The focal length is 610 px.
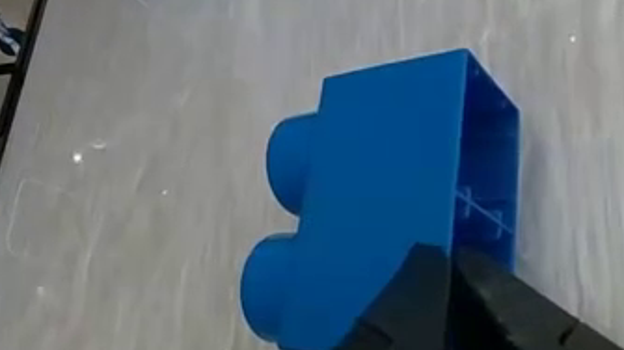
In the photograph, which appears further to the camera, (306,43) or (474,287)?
(306,43)

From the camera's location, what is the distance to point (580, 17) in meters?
0.14

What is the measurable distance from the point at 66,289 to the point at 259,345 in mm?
112

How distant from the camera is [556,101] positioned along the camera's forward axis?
140mm

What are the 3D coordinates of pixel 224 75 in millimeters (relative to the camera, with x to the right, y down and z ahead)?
(-32, -38, 235)

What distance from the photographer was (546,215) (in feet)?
0.43

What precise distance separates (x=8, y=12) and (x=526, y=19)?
10.252ft

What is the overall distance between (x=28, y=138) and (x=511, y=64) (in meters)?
0.26

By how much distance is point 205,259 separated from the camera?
0.664 ft

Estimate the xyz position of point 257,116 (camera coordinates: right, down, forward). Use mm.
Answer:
(-18, -20, 212)

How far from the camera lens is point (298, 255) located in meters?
0.12

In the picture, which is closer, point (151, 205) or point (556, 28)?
point (556, 28)

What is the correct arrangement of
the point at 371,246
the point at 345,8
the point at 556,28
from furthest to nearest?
the point at 345,8, the point at 556,28, the point at 371,246

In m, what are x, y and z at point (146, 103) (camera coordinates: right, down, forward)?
(-0.069, -0.030, 0.265)

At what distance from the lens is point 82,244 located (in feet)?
0.84

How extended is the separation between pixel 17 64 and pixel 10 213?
0.12 metres

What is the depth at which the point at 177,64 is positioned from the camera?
260 mm

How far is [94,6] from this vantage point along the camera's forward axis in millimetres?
338

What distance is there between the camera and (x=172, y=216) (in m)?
0.22

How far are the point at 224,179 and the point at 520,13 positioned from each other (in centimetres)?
11.1

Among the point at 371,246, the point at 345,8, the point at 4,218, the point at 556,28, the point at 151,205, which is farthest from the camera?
the point at 4,218

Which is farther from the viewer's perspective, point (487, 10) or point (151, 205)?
point (151, 205)

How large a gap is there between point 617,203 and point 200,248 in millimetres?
133
